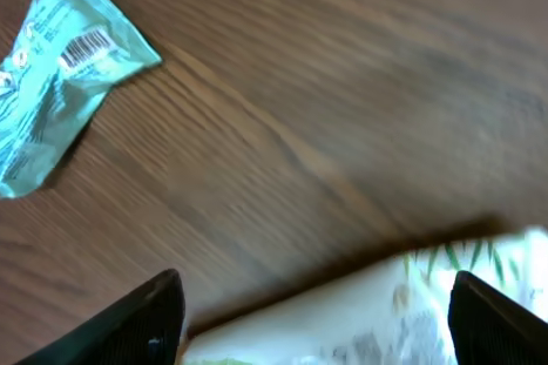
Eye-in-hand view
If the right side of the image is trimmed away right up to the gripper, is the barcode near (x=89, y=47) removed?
no
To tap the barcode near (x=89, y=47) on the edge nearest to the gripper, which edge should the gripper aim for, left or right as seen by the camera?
right
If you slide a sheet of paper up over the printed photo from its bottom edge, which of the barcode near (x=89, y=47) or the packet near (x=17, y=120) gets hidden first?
the packet
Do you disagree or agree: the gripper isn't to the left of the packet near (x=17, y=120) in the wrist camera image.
agree
